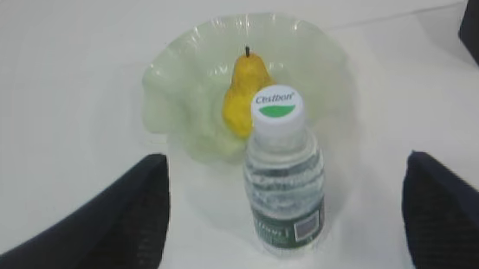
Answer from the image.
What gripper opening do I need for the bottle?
Roughly 5.4 cm.
